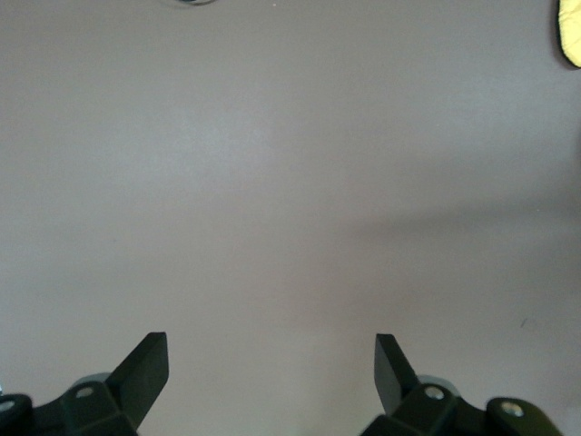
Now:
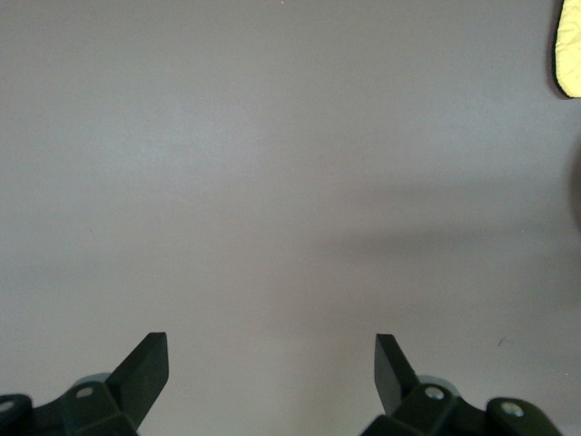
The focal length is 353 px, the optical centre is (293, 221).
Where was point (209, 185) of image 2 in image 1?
[219, 189]
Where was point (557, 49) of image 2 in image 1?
[561, 19]
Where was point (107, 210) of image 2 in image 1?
[127, 220]
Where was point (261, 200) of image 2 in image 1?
[270, 199]
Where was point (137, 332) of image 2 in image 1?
hidden
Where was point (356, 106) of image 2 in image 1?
[355, 99]
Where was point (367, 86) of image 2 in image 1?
[364, 78]
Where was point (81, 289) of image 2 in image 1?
[110, 295]
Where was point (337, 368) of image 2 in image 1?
[357, 357]
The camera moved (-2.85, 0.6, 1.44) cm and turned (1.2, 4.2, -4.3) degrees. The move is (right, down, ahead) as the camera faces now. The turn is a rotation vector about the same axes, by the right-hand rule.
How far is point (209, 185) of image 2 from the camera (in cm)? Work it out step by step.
Match in image 1: (219, 189)
Lens distortion: small
Corrected for the turn = (219, 189) rotated by (-1.2, -4.2, 4.3) degrees = (194, 189)
Shift in x = 194 - 209 = -15 px
Pixels from centre = 194 - 293 = -99 px
Depth = (focal length × move right - pixels from centre × move ahead) / shift = (353 × (-2.85) - (-99) × 1.44) / (-15) = (-1006.05 - (-142.56)) / (-15) = -863.49 / (-15) = 57.6 cm
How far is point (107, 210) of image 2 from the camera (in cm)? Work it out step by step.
Match in image 1: (127, 220)
Lens distortion: small
Corrected for the turn = (127, 220) rotated by (-1.2, -4.2, 4.3) degrees = (95, 214)
Shift in x = 95 - 107 = -12 px
Pixels from centre = 95 - 293 = -198 px
Depth = (focal length × move right - pixels from centre × move ahead) / shift = (353 × (-2.85) - (-198) × 1.44) / (-12) = (-1006.05 - (-285.12)) / (-12) = -720.93 / (-12) = 60.1 cm
